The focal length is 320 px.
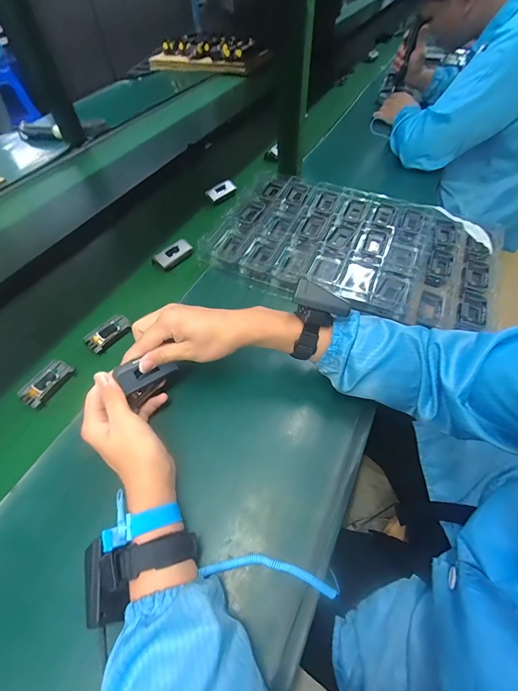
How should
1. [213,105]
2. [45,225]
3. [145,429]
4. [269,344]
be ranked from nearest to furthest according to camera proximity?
[145,429] < [269,344] < [45,225] < [213,105]

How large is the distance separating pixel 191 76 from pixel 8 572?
1734 mm

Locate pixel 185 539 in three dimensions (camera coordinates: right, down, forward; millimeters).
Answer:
(-75, 198, 326)

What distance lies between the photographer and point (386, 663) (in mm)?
398

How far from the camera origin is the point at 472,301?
1.729ft

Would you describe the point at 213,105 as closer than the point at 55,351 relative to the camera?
No

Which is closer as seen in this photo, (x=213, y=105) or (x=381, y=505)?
(x=381, y=505)

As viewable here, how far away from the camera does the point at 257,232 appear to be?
23.89 inches

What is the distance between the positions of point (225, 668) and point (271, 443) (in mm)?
242

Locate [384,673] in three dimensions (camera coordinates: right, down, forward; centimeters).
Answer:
(15.4, 40.3, 39.4)

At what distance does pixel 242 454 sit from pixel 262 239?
39.6 cm

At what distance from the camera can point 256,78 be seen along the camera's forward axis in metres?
1.206

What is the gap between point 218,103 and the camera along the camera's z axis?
4.025 ft

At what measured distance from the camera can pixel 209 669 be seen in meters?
0.243

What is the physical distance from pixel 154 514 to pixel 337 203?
2.107ft

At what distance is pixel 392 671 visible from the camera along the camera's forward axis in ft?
1.291

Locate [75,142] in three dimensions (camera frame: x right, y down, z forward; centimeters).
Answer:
(-53.1, -58.9, 92.7)

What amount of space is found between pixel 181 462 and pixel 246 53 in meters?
1.544

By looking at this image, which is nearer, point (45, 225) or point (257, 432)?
point (257, 432)

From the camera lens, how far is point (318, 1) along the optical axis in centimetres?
125.0

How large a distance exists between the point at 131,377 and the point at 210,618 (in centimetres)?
25.2

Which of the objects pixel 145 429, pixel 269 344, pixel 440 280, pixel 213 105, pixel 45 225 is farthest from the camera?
pixel 213 105

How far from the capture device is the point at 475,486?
0.481 meters
